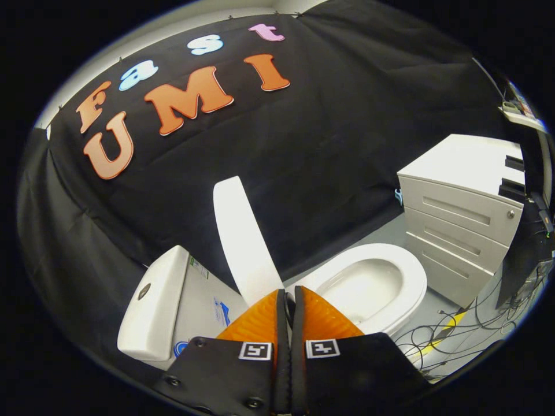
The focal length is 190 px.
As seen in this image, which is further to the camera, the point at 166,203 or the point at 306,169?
the point at 306,169

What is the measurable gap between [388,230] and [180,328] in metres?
1.40

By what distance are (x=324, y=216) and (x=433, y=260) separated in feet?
2.39

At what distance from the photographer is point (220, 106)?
2.517ft

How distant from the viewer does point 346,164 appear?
106.5 centimetres

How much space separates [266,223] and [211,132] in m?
0.62

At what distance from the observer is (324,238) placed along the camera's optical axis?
1.21 m

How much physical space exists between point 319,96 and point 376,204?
0.92 metres

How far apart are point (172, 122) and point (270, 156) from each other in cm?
54.0

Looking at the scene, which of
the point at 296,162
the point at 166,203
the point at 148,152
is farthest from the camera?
the point at 296,162

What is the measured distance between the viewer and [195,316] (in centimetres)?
27.2

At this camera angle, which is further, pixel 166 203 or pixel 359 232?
pixel 359 232

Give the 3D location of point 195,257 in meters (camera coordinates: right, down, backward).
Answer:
(-0.484, 0.326, -0.995)

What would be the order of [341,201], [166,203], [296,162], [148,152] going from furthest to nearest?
1. [341,201]
2. [296,162]
3. [166,203]
4. [148,152]

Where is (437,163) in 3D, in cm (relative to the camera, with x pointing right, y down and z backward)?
(51.8, -17.9, -44.0)

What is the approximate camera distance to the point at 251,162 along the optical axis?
2.971 ft

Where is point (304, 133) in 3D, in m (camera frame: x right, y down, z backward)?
(0.141, -0.463, -0.939)

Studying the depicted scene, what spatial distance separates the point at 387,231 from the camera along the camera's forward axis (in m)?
1.21

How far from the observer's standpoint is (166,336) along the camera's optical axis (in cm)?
17.0

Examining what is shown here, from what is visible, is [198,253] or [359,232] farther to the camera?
[359,232]

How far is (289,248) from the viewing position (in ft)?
3.77

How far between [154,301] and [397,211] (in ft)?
5.08

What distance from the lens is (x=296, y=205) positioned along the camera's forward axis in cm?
105.9
